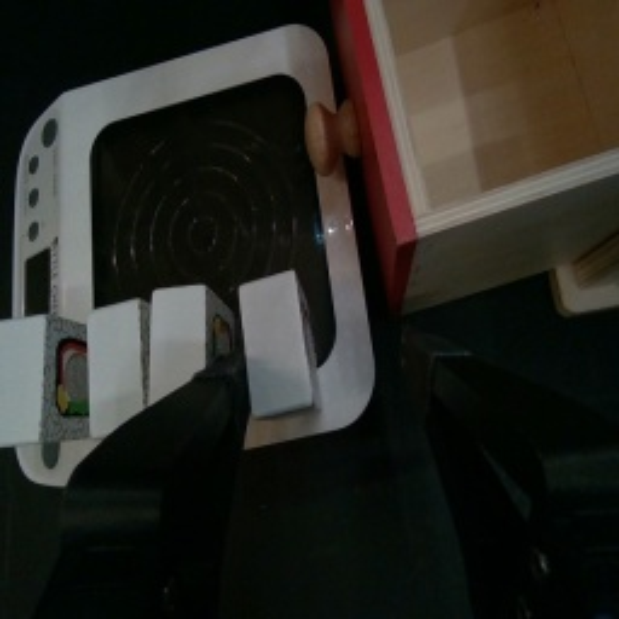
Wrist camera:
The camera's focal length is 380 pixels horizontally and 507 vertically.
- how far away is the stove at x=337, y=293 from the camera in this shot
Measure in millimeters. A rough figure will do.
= 174
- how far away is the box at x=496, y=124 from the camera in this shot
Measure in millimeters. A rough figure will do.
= 193
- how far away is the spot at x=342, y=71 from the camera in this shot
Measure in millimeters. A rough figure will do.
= 190
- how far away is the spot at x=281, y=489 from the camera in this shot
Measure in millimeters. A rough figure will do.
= 182
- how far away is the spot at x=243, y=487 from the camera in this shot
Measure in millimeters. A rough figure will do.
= 184
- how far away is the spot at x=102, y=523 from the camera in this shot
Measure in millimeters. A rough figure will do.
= 70
